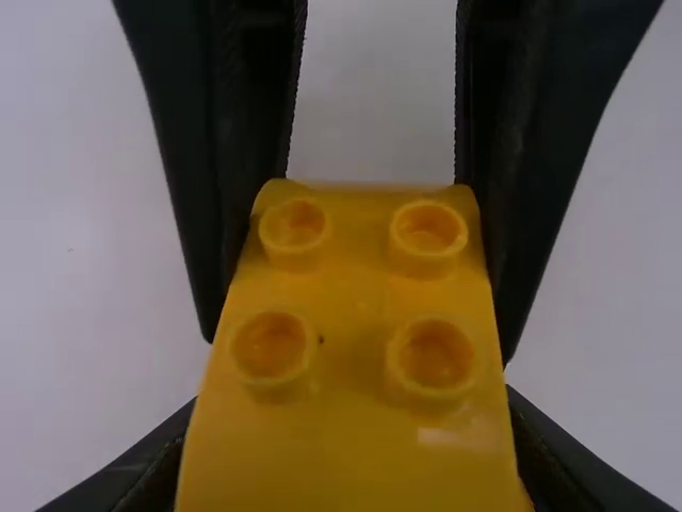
| left-right and up-down from the gripper's centerline to the yellow block seen at (354, 395) (centimetres; use signs: + is right and up) | [0.0, 3.7] |
